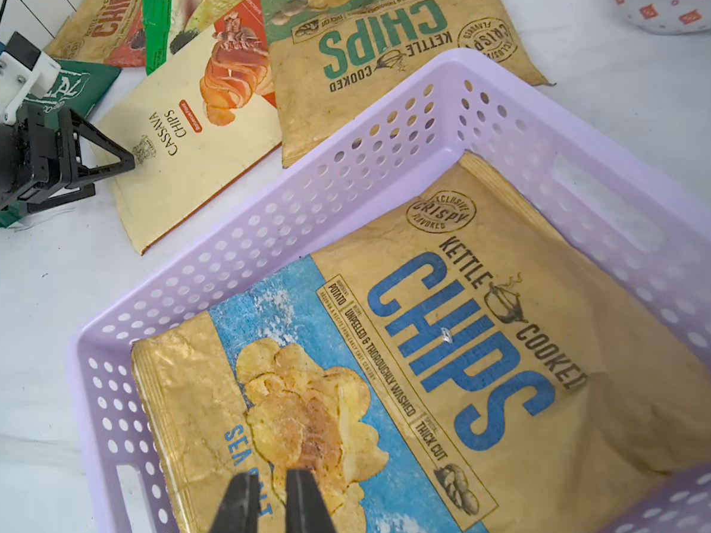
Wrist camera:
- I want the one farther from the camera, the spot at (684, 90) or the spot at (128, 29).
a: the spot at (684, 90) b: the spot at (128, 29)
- b
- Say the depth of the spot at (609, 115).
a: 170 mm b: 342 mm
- b
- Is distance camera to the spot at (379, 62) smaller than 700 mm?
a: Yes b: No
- a
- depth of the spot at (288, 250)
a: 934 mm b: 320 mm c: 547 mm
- b
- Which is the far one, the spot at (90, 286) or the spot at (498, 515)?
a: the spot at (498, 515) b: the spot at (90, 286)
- b
